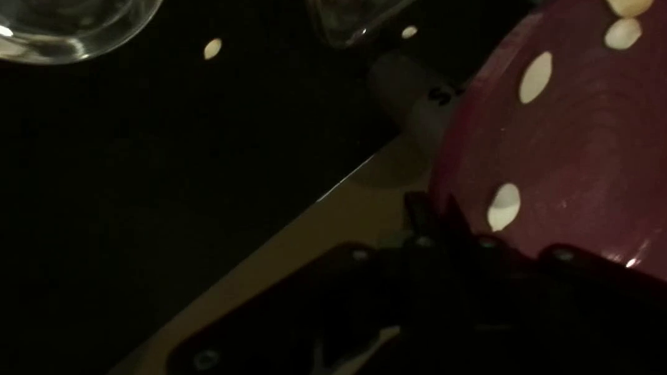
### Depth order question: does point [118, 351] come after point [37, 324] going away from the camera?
yep

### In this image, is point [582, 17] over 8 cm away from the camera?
yep

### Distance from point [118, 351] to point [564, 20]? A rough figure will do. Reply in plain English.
Estimated: 63 cm.

